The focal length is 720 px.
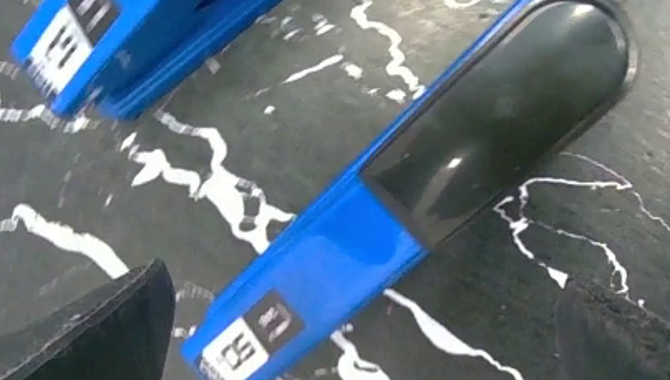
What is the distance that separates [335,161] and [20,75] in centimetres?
10.7

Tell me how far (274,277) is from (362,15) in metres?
0.079

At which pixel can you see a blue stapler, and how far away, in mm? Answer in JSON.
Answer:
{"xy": [460, 130], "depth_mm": 149}

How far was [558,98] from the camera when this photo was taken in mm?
140

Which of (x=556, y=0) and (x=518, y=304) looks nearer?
(x=556, y=0)

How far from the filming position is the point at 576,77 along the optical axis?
0.138 meters

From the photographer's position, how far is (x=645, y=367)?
0.100 meters

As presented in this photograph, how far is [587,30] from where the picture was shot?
0.445 ft

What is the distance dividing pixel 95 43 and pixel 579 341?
0.441ft

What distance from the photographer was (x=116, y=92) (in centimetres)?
21.3

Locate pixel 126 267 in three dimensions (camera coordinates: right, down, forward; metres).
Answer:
(-0.068, 0.026, 0.239)

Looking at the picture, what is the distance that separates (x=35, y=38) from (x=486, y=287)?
5.61 inches

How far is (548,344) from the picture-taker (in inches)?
8.22

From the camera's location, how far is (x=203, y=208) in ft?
0.749

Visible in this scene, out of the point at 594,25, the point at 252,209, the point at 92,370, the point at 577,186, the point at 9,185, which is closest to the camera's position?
the point at 92,370

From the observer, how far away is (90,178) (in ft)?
0.775

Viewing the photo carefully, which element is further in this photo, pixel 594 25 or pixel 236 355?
pixel 236 355

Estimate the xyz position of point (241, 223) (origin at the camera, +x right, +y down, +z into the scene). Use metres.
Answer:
(-0.029, 0.010, 0.226)
